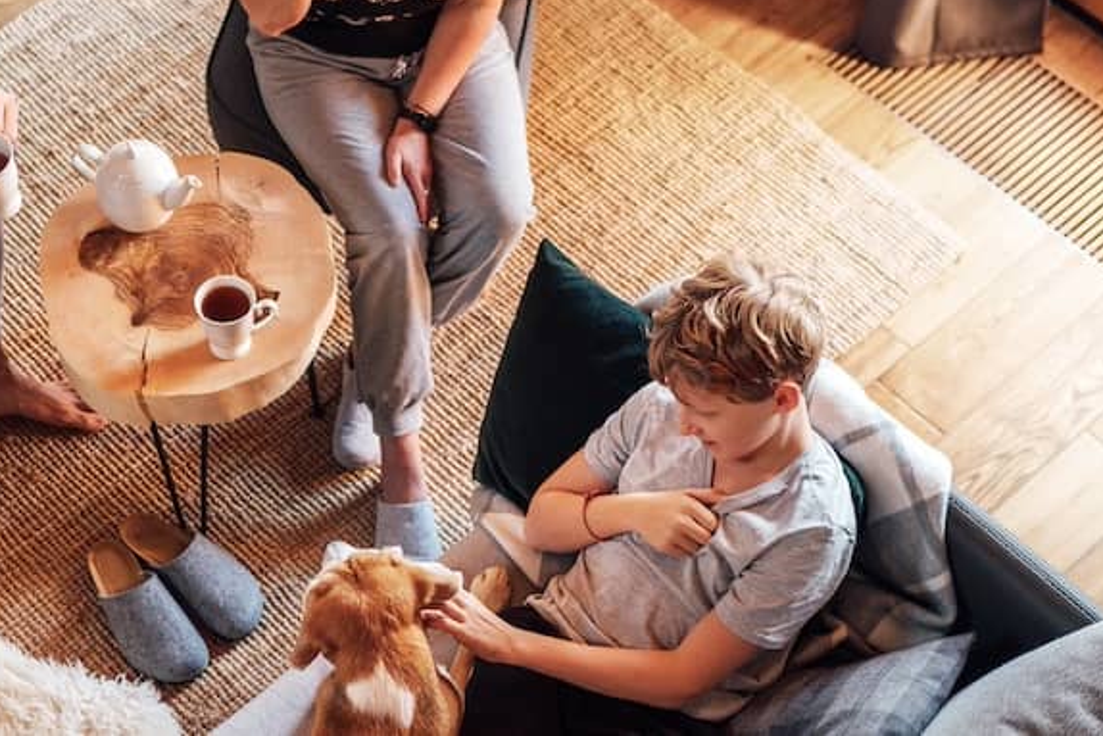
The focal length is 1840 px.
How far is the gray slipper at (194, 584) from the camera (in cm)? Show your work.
Edge pixels: (133, 515), (252, 634)
Real size across the line of sight ≈ 22.1 cm
Size in pixels = √((252 - 133)² + (634 - 515)²) = 168 px
Distance from the camera = focal length × real size / size in pixels = 1840 × 22.1 / 168 = 242.0 cm
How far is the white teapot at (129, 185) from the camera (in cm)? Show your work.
Edge pixels: (89, 182), (200, 183)
Real size across the line of sight ≈ 13.3 cm
Size in pixels = √((200 - 89)² + (183 - 182)²) = 111 px
Distance from the camera = focal length × real size / size in pixels = 1840 × 13.3 / 111 = 220.5 cm
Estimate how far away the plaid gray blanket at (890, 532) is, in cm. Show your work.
Edge pixels: (830, 360), (814, 660)
Real size across the line of sight ≈ 28.5 cm
Size in pixels = √((830 - 814)² + (660 - 360)²) = 300 px
Distance from the camera = focal length × real size / size in pixels = 1840 × 28.5 / 300 = 174.8 cm
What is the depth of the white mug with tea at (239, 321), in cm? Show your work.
Edge pixels: (193, 309), (279, 309)
Real size across the line of sight ≈ 9.9 cm
Size in pixels = 279 - 193 = 86 px
Distance from the camera = focal length × real size / size in pixels = 1840 × 9.9 / 86 = 211.8 cm
